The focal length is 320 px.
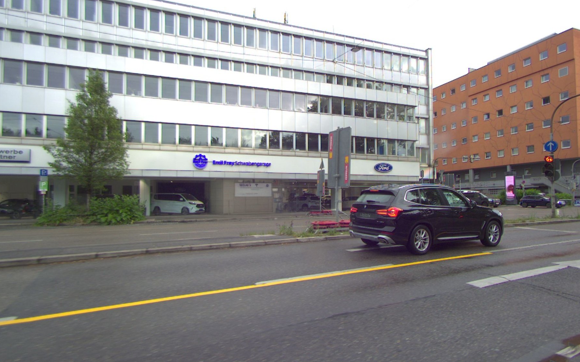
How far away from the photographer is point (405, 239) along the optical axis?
715 cm

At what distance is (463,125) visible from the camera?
7251cm

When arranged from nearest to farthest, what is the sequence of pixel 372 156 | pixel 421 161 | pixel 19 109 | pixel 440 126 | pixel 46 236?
pixel 46 236 → pixel 19 109 → pixel 372 156 → pixel 421 161 → pixel 440 126

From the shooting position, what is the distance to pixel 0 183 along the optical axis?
29.0 m

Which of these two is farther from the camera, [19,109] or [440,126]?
[440,126]

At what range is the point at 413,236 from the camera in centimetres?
740

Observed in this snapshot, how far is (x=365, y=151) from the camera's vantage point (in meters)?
31.4

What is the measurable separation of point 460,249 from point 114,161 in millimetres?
23389

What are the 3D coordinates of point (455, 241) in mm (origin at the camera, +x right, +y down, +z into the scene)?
(4759, 1667, 9162)

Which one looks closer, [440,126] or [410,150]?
[410,150]

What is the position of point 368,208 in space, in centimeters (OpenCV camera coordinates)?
(186, 62, 753)

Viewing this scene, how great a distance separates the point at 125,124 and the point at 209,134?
8.14m

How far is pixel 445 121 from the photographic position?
3030 inches

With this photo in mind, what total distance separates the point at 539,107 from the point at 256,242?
68393 millimetres

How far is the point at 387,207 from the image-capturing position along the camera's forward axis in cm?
724

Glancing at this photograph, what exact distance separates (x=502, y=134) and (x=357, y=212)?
228 ft

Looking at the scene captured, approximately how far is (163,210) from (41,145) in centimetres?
925

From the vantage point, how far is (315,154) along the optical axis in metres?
29.2

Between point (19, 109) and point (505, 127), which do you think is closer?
point (19, 109)

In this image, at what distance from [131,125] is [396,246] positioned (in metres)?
24.2

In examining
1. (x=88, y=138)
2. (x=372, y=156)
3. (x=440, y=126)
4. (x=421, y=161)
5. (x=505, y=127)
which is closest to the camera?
(x=88, y=138)

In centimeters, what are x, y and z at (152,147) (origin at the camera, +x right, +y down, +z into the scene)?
(-1057, -245, 2440)

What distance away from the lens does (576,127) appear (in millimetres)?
53005
